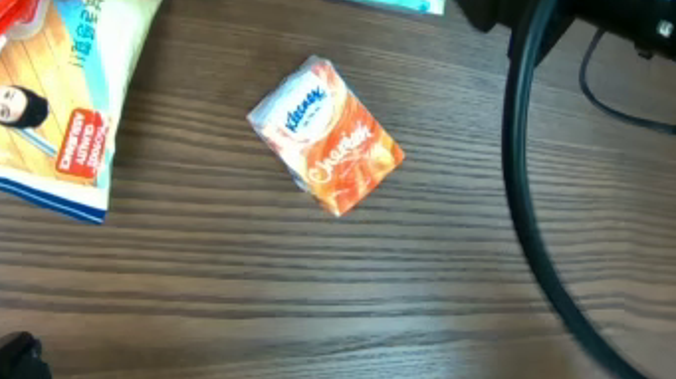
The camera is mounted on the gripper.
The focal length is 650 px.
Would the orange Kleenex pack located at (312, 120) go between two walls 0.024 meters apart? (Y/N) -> N
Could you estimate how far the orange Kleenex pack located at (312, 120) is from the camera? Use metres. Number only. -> 0.329
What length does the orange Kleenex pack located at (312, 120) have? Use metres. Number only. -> 0.074
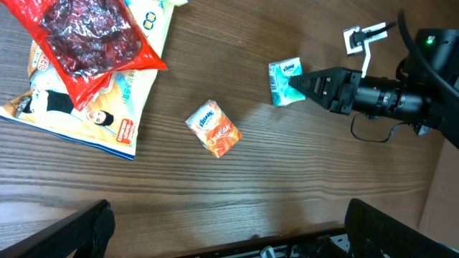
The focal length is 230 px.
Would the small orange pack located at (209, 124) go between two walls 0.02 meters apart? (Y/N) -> N
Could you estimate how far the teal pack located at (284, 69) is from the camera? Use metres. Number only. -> 0.377
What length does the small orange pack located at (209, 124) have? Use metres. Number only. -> 0.074
